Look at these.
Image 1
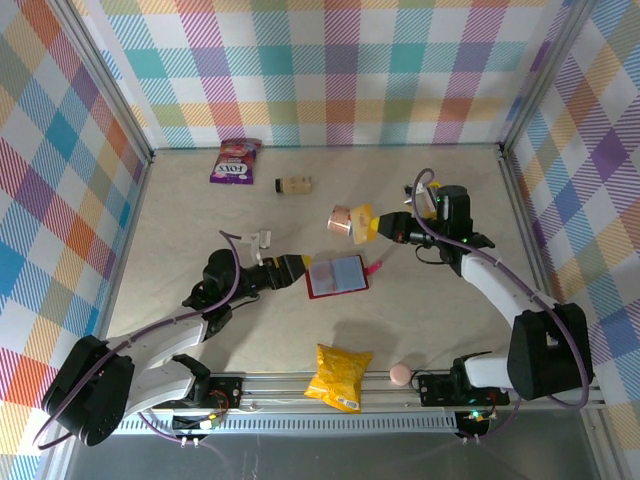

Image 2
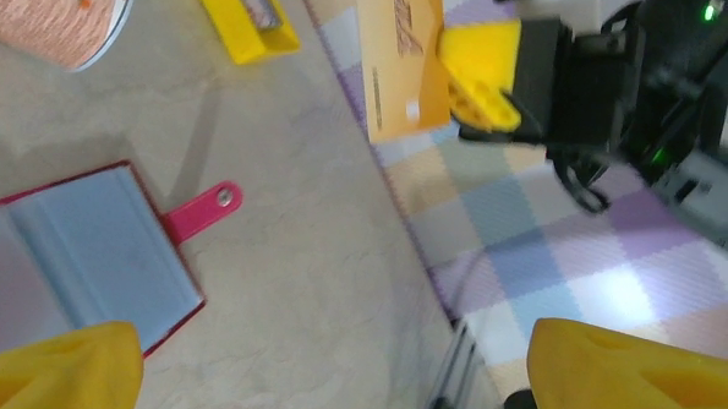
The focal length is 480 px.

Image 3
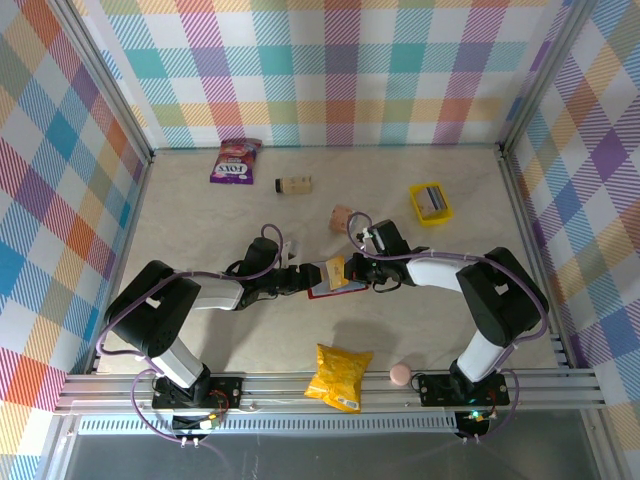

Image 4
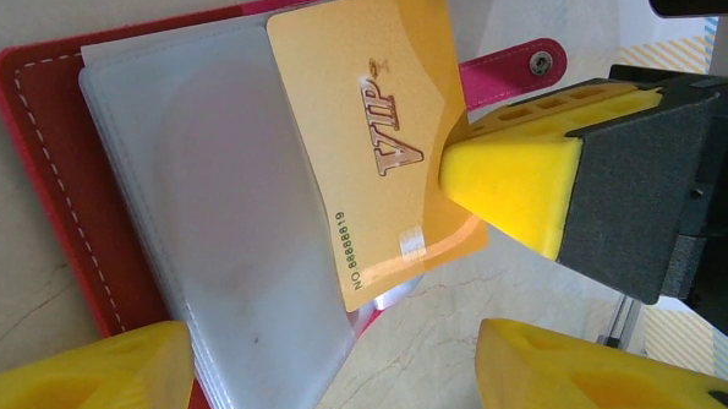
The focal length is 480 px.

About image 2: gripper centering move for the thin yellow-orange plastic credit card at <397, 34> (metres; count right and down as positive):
+0.029, -0.032
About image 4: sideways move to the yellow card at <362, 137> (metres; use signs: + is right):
+0.009
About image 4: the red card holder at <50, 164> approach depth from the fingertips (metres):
0.006
